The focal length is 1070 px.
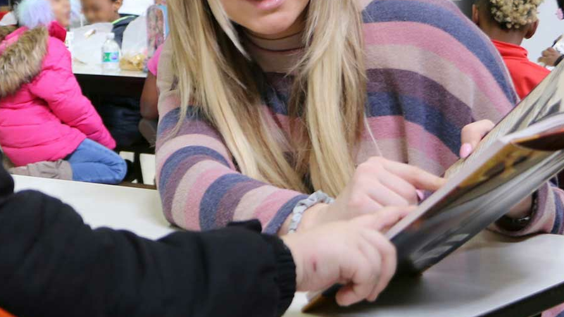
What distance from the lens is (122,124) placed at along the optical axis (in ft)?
14.8

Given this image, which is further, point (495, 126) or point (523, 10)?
point (523, 10)

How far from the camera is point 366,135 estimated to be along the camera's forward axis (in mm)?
1314

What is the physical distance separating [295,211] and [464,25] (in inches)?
13.8

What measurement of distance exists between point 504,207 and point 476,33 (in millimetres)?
383

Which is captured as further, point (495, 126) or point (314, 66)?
point (314, 66)

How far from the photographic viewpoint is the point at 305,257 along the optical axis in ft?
2.77

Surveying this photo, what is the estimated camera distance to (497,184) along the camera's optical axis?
0.81 m

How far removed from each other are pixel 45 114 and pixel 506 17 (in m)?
1.51

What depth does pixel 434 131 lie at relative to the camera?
1.29 m

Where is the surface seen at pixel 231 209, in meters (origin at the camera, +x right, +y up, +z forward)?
(-0.06, -0.06, 1.18)

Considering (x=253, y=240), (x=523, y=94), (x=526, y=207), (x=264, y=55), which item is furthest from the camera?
(x=523, y=94)

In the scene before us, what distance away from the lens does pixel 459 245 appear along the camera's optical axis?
1005 mm

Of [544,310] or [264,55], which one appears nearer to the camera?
[544,310]

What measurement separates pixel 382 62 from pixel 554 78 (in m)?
0.40

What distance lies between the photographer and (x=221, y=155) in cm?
131

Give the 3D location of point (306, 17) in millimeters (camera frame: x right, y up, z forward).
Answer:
(31, 180, 1359)

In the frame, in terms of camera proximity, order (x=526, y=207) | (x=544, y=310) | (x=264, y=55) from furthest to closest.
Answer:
(x=264, y=55)
(x=526, y=207)
(x=544, y=310)

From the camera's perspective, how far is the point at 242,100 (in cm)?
138

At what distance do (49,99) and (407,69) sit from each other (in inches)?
93.2

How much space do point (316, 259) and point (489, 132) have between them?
31 centimetres

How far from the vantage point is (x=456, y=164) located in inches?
40.8

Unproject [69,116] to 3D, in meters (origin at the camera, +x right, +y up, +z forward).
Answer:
(-0.71, 0.14, 3.53)
